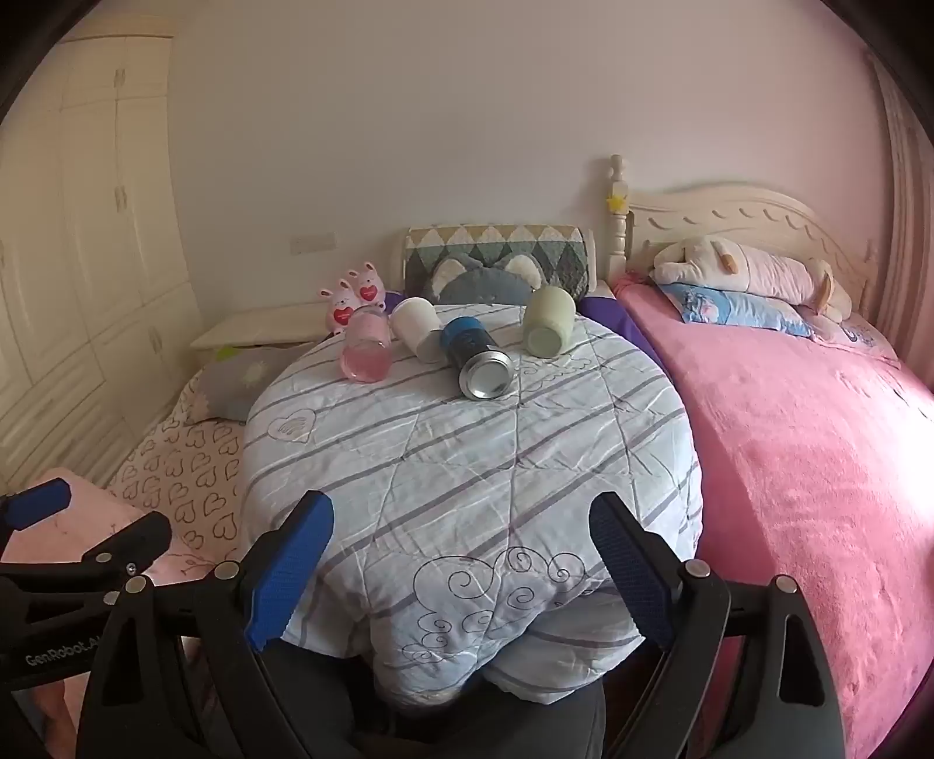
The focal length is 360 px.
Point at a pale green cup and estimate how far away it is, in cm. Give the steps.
Location: (549, 309)
Edge pixels: (524, 318), (573, 326)
Apparent size = √((573 - 524)² + (326 - 318)²) = 50 px
Actual size ≈ 6.9 cm
Depth = focal length × actual size / apparent size = 360 × 6.9 / 50 = 49.7 cm
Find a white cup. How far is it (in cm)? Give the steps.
Location: (416, 325)
Edge pixels: (407, 345), (437, 316)
Apparent size = √((437 - 407)² + (345 - 316)²) = 42 px
Actual size ≈ 5.8 cm
Depth = focal length × actual size / apparent size = 360 × 5.8 / 42 = 49.7 cm
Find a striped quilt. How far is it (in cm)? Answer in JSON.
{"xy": [462, 562], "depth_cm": 24.3}
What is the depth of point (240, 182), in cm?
128.6
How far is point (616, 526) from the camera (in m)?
0.09
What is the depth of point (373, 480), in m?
0.31
